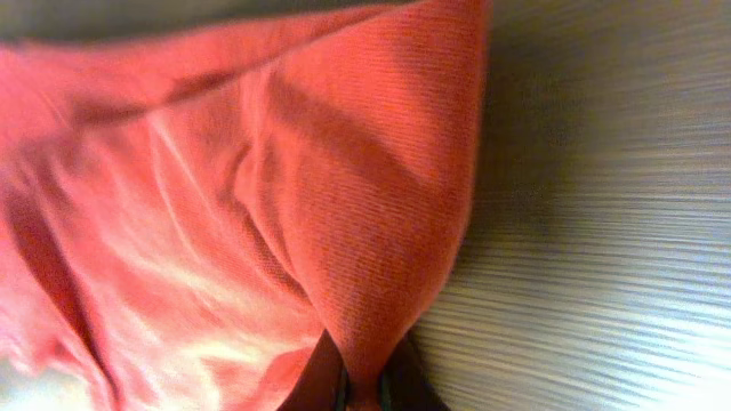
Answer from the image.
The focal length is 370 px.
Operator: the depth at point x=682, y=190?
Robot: approximately 3.1 in
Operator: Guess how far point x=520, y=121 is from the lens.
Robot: approximately 3.6 in
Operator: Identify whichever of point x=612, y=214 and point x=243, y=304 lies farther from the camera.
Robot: point x=243, y=304
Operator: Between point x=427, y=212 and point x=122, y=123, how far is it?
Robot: approximately 5.1 in
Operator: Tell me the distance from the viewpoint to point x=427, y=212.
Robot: approximately 3.5 in
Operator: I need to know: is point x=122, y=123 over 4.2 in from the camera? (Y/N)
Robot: Y
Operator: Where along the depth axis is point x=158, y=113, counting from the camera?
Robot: approximately 5.2 in
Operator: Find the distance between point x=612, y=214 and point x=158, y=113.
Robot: approximately 5.7 in
